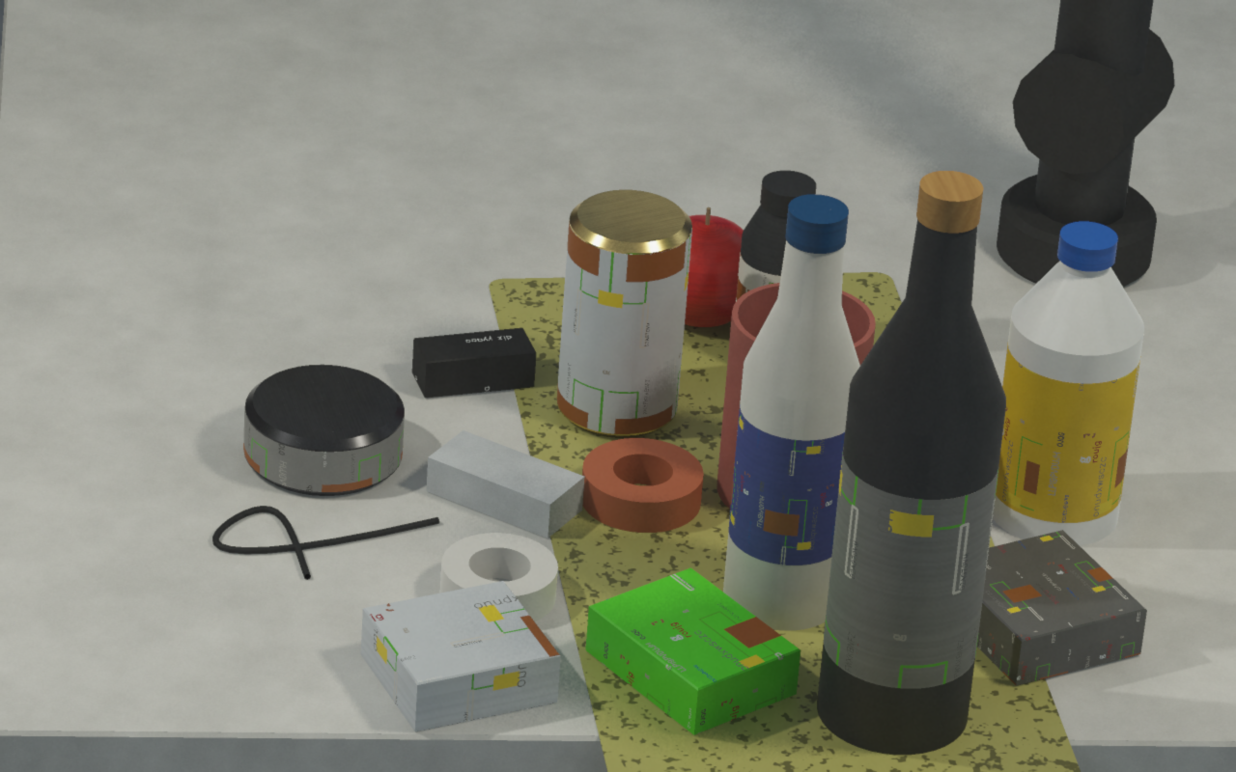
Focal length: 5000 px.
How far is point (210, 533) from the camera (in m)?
2.607
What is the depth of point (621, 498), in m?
2.625
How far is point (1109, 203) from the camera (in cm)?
287.4
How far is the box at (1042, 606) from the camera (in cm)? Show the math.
Real span ≈ 7.9 cm
Opposite edges: (980, 622), (1122, 586)
Apparent span = √((1122 - 980)² + (622 - 586)²) = 146 px
Distance = focal length × real span / apparent span = 5000 × 7.9 / 146 = 270.5 cm
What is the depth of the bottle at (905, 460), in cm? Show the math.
Real span ≈ 7.5 cm
Opposite edges: (842, 454), (998, 470)
Apparent span = √((998 - 842)² + (470 - 454)²) = 157 px
Distance = focal length × real span / apparent span = 5000 × 7.5 / 157 = 238.9 cm
